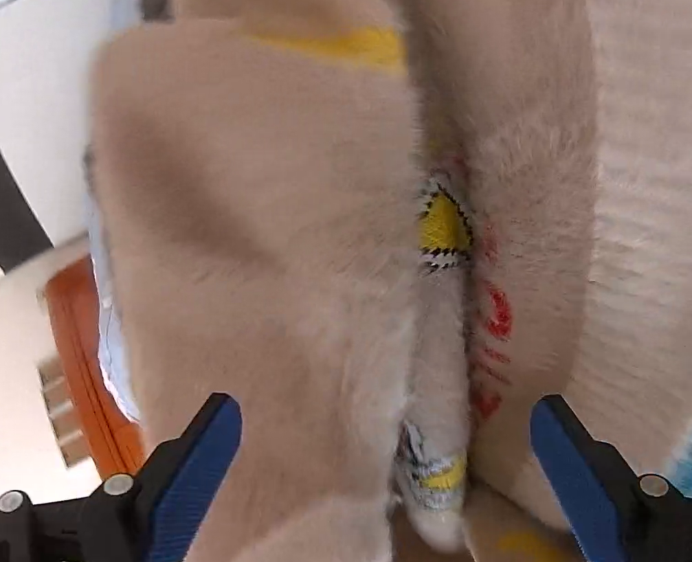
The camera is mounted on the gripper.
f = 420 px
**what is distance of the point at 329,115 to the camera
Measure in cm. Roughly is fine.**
around 12 cm

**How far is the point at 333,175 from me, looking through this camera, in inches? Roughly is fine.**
around 5 in

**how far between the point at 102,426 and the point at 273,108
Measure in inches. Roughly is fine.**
around 53 in

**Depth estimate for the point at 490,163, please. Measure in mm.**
around 132 mm

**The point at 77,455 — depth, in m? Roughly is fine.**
around 1.16 m

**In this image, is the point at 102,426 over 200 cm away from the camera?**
nope

